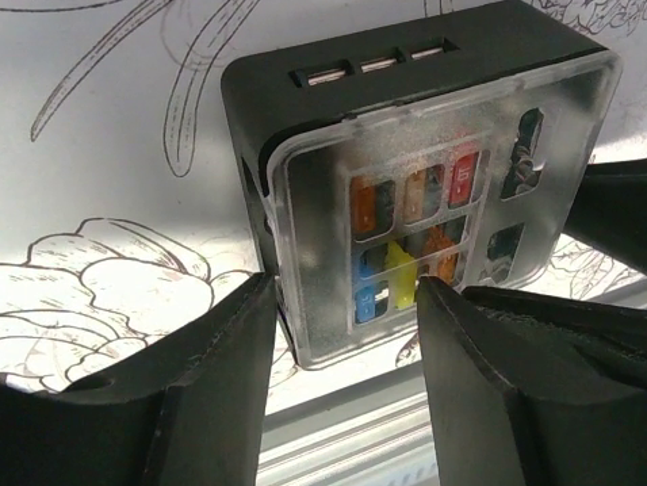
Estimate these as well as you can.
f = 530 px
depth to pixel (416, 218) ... 13.0 cm
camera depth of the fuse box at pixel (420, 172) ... 11.9 cm
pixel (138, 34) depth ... 11.0 cm
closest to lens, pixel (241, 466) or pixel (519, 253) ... Pixel (241, 466)
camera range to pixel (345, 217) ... 12.0 cm
